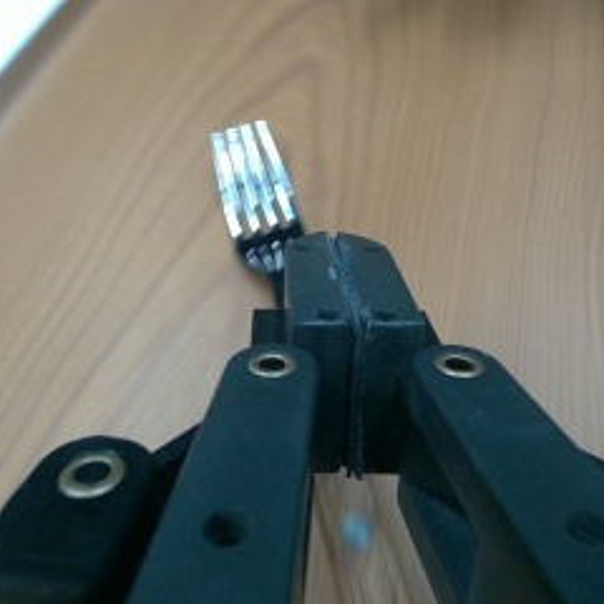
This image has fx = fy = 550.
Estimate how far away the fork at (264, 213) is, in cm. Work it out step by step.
Physical size ≈ 2.3 cm
Edges: (228, 222), (294, 206)
Apparent size = √((294 − 228)² + (222 − 206)²) = 68 px
Distance from the camera = focal length × physical size / apparent size = 550 × 2.3 / 68 = 18.6 cm
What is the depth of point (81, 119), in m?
0.24
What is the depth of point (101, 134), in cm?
22.9
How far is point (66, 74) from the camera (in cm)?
25.9
